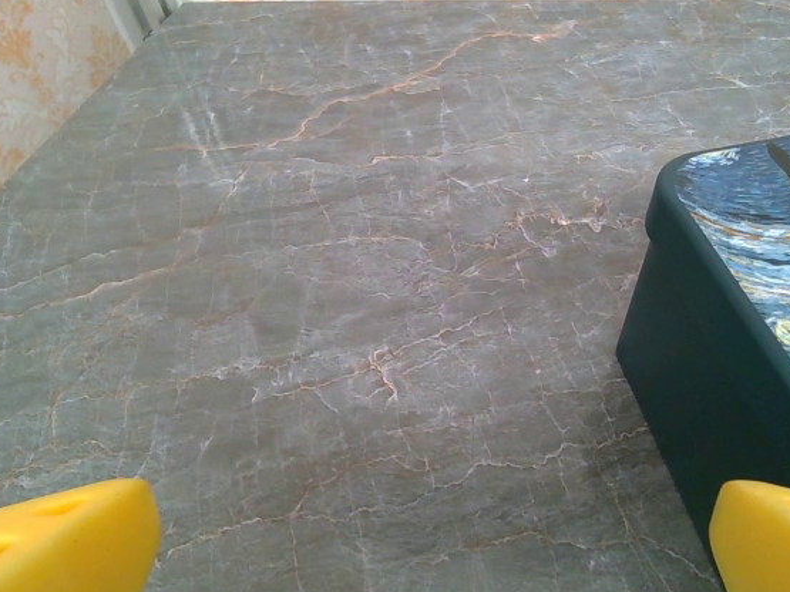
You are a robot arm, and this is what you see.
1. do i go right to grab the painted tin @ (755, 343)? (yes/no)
Yes
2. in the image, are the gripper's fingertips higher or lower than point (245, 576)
Higher
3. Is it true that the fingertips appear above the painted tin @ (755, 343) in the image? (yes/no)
No
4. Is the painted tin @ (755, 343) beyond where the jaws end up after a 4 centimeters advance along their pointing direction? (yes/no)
No
